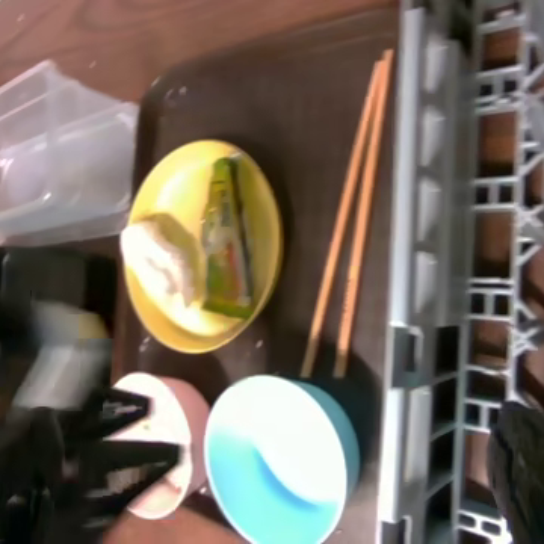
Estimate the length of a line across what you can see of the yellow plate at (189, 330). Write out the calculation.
Physical size: about 18.5 cm
Edges: (204, 141), (204, 351)
Size in pixels = 351 - 141 = 210 px
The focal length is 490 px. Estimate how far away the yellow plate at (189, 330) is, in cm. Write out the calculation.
Depth = focal length * physical size / size in pixels = 490 * 18.5 / 210 = 43.2 cm
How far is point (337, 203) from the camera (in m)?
0.370
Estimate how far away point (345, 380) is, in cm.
35.8
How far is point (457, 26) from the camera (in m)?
0.278
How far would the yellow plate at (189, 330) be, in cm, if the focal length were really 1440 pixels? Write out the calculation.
Depth = focal length * physical size / size in pixels = 1440 * 18.5 / 210 = 126.9 cm
